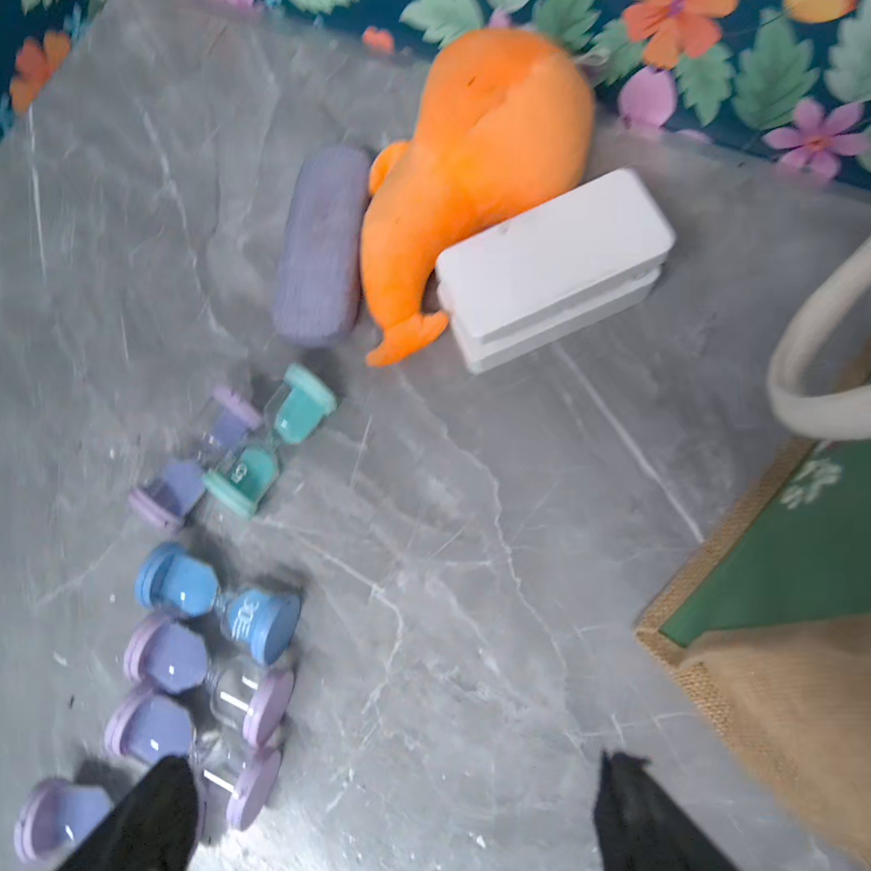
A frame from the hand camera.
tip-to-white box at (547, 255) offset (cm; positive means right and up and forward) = +10.9, +4.6, +31.5
